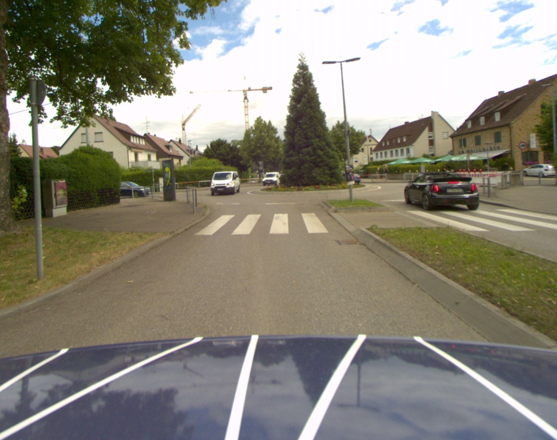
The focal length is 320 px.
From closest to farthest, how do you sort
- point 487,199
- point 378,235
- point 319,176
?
point 378,235 → point 487,199 → point 319,176

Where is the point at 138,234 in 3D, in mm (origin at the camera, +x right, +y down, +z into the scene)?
(-4043, 396, 8895)

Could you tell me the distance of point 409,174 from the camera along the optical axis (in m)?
39.8

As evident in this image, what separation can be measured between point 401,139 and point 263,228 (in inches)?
2636

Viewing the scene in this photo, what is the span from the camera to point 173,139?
73.8m

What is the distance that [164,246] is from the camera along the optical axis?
7.66 metres

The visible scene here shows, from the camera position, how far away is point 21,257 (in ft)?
19.3

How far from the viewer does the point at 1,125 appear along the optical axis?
20.4ft

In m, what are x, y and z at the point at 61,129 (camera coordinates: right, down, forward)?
(-8.55, -3.51, 11.43)

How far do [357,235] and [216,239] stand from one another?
3.54 meters

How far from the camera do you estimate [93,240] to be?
772 cm

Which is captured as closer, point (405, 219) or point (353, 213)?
point (405, 219)

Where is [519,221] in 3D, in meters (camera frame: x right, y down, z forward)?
(7.08, -0.04, 10.09)

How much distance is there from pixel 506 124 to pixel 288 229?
43631 millimetres

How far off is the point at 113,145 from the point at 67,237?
3860cm

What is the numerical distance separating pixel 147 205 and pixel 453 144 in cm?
6234

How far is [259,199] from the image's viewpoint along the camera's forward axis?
68.4ft

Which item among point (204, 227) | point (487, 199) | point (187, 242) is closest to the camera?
point (187, 242)

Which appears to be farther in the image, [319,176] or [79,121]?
[319,176]

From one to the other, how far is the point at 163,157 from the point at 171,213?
158ft

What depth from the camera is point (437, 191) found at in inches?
458

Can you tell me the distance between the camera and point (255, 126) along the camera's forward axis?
52.9 metres

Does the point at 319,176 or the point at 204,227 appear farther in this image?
the point at 319,176
